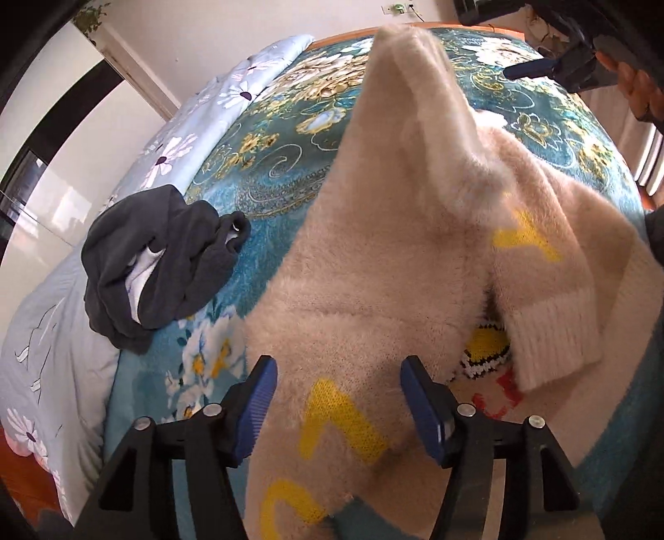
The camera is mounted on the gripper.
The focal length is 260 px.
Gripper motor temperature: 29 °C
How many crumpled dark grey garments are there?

There is one crumpled dark grey garment.

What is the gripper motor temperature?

The gripper motor temperature is 29 °C.

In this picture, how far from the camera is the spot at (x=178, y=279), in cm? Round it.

~26 cm

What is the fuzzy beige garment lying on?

The fuzzy beige garment is on the teal floral bedding.

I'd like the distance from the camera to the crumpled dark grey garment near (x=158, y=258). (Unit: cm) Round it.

~25 cm

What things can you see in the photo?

I can see a fuzzy beige garment with yellow markings, a dark grey garment, teal floral bedding, pale floral bedding, a wall outlet, some green leaves, black gripper jaws and part of a hand.

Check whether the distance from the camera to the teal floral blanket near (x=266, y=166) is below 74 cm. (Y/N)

Y

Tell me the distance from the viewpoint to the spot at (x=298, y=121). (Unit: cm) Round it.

~37 cm

